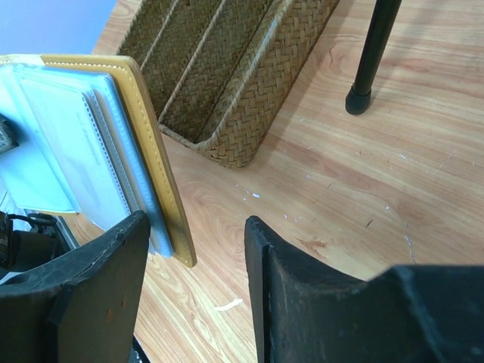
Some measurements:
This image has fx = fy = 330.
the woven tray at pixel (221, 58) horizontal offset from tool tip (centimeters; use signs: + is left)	-2
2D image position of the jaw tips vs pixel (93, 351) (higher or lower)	higher
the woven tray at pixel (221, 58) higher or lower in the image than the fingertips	higher
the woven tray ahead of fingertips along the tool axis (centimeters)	25
